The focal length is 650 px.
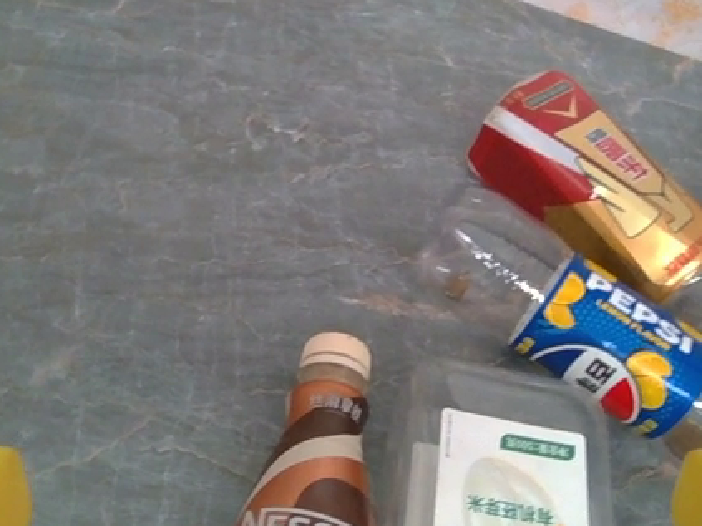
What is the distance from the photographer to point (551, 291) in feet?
0.99

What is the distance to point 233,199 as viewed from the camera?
0.37m

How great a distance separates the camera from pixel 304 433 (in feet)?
0.86

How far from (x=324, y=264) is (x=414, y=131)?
12.0 cm

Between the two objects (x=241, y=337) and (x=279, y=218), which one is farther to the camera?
(x=279, y=218)

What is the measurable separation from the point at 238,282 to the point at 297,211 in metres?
0.06

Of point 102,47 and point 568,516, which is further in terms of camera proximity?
point 102,47

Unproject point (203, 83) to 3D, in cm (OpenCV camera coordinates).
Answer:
(-9.4, -11.4, 41.0)

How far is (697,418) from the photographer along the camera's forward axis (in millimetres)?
288

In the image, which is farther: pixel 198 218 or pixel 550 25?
pixel 550 25

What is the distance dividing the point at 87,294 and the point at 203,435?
93mm

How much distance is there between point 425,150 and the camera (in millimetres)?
411

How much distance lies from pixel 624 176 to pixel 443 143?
11.9cm

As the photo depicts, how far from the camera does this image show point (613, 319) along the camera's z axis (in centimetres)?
29.6

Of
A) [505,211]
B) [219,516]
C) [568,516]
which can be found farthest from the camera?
[505,211]

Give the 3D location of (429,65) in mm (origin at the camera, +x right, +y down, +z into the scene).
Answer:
(55, -139, 455)

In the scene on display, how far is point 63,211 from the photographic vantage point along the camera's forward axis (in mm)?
344

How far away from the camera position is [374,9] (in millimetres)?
479

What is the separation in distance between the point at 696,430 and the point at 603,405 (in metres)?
0.04

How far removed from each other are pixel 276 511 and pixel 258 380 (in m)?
0.09

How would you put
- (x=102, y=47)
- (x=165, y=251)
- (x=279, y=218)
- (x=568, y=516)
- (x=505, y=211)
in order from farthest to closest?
(x=102, y=47) > (x=279, y=218) > (x=165, y=251) > (x=505, y=211) > (x=568, y=516)

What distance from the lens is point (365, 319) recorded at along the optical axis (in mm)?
341

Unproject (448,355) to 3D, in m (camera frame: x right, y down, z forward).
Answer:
(0.050, 0.047, 0.338)
